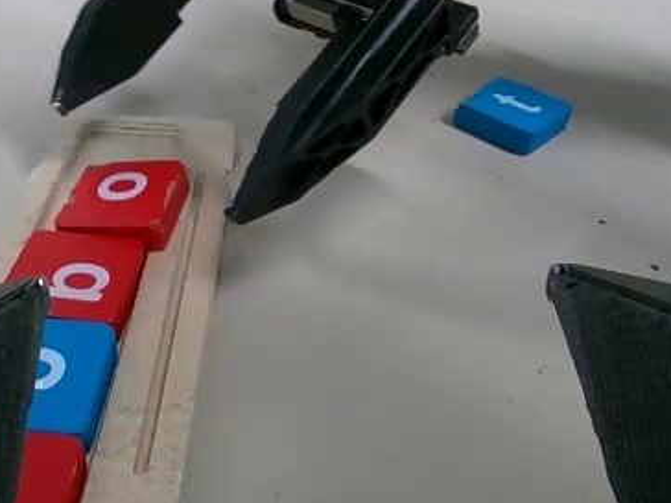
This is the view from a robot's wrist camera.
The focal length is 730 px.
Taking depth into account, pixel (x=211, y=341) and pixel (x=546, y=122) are 15 centimetres apart.
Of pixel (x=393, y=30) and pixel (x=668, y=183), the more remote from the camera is pixel (x=668, y=183).
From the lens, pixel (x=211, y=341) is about 18 centimetres away.
